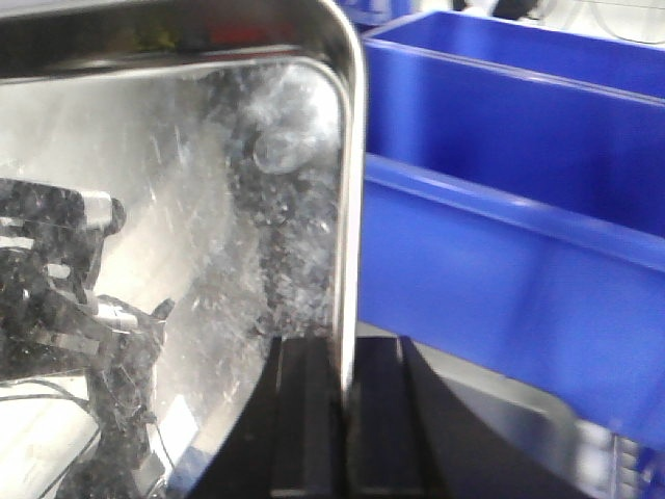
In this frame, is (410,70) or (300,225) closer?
(300,225)

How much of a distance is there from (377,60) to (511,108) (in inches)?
6.76

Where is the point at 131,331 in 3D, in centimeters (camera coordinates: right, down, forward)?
(-6.7, 3.3, 17.3)

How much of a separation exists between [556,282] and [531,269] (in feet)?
0.058

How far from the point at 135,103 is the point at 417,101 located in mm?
521

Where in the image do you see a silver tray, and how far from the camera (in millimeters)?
(188, 208), 166 millimeters

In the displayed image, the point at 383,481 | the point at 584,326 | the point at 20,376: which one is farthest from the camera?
the point at 584,326

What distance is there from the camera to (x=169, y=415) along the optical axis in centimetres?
17.1

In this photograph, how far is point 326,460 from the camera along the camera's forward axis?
0.079m

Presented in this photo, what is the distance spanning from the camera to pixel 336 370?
10.5cm

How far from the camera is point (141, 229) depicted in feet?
0.563

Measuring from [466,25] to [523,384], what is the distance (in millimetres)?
593

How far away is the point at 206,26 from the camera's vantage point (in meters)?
0.155

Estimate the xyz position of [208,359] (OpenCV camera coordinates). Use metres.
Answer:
(-0.040, 0.040, 0.166)

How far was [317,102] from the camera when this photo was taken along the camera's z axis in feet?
0.493

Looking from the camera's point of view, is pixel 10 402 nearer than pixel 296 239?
No

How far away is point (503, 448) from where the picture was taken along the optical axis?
0.074m

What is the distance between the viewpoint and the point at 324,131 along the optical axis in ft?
0.490
